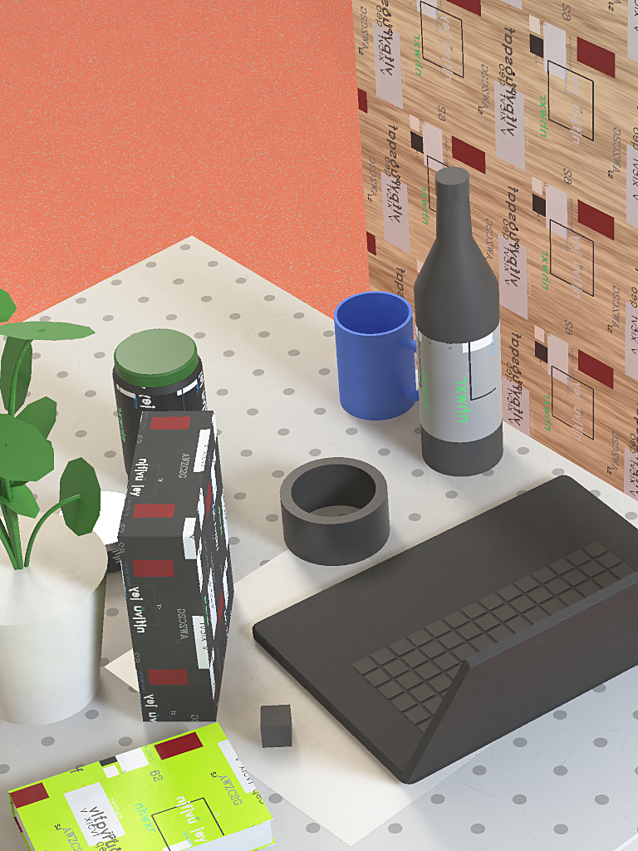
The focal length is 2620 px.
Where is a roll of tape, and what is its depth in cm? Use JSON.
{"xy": [337, 531], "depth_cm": 230.0}
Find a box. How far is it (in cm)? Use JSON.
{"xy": [177, 566], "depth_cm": 207.2}
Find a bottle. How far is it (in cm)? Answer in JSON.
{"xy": [458, 341], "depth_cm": 232.4}
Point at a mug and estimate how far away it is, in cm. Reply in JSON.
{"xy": [375, 355], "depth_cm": 244.7}
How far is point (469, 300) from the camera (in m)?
2.30
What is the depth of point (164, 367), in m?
2.34
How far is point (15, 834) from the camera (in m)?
2.08
